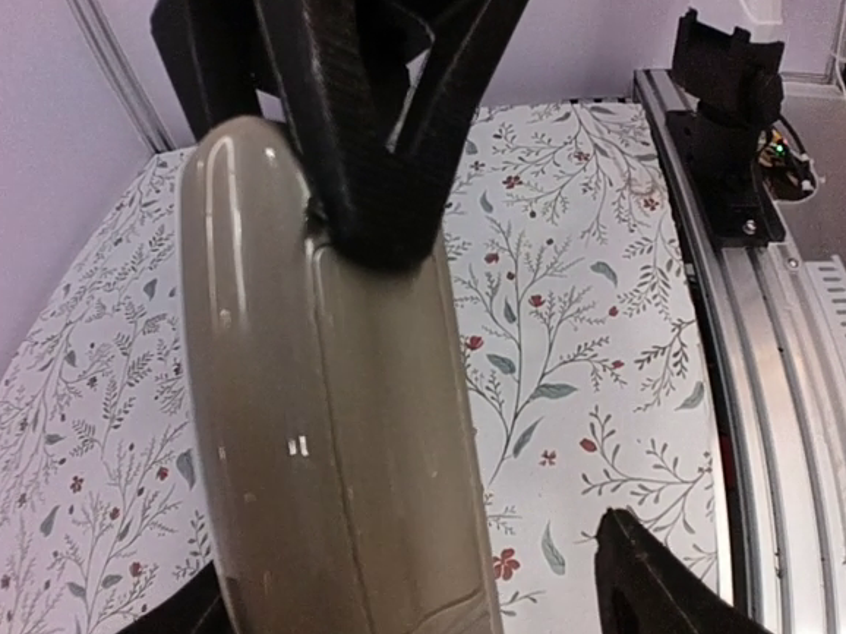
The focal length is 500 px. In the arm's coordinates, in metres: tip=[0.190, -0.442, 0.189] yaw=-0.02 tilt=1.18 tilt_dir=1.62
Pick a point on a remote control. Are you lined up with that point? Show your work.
Remote control: at (331, 422)
Where the gripper would land if lowered vertically: (444, 536)
Offset right in the image ≈ -0.006 m
Offset up in the image ≈ 0.003 m
Image right, in the arm's axes = (cos(yaw), sin(yaw)) = (cos(-0.02), sin(-0.02)) = (1.000, -0.020)
Image up, in the arm's axes = (-sin(yaw), cos(yaw)) = (0.020, 1.000)
Move = offset right · image right + offset up · image up = -0.006 · (1.000, -0.020) + 0.003 · (0.020, 1.000) = (-0.006, 0.003) m
Target = tip + move = (0.190, -0.442) + (-0.006, 0.003) = (0.184, -0.439) m
Length of the move = √((-0.006)² + 0.003²) = 0.007 m
Lined up (within 0.02 m)? 0.007 < 0.02, so yes
